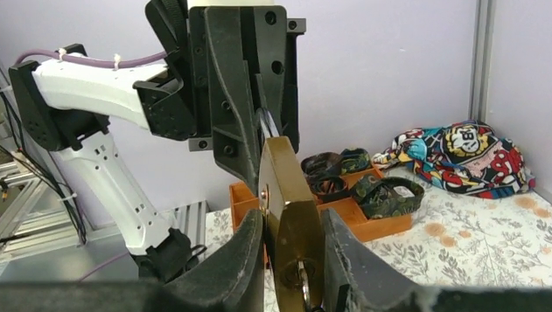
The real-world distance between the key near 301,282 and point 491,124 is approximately 96.1 centimeters.
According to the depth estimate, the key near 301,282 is 11.2 centimeters from the camera.
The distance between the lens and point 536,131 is 75.5 centimeters.
